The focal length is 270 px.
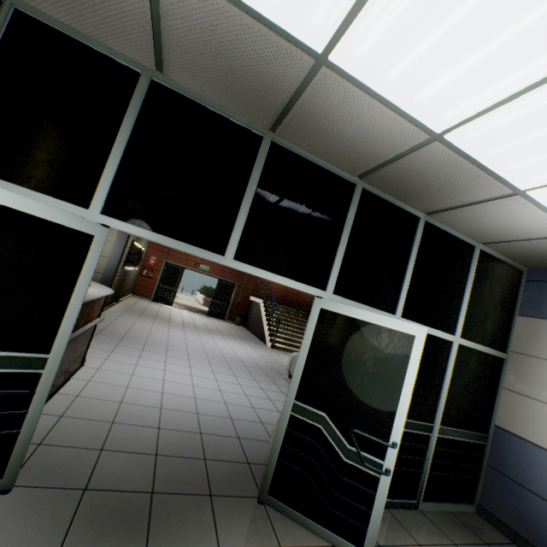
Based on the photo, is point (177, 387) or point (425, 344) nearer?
point (425, 344)

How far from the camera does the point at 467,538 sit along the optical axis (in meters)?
2.93

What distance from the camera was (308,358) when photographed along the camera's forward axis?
105 inches

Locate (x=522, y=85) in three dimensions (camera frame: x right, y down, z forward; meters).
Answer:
(1.33, -1.00, 1.46)

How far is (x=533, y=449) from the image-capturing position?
321cm

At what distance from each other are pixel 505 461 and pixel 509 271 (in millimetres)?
2426

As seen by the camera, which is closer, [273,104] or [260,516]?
[273,104]

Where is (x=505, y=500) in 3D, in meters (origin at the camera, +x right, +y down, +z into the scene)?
(2.79, 2.73, 3.29)

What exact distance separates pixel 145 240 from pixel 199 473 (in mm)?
11394

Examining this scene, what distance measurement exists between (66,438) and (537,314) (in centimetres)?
559

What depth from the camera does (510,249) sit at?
135 inches

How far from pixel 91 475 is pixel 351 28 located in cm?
362

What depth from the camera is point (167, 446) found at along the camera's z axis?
293 cm

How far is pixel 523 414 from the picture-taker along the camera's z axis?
3.39 m

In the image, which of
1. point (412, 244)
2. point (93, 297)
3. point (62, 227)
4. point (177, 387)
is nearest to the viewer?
point (62, 227)

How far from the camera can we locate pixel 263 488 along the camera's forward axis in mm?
2549

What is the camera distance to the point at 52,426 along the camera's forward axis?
106 inches

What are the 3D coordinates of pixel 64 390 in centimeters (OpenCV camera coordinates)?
(-260, 145, 341)

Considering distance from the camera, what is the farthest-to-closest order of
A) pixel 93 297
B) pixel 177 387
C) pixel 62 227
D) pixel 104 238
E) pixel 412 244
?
pixel 177 387
pixel 93 297
pixel 412 244
pixel 104 238
pixel 62 227

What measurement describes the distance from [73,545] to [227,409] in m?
2.65

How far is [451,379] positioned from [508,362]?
3.33 ft

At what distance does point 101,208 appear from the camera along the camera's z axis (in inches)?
82.0

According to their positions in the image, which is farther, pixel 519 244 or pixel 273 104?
pixel 519 244
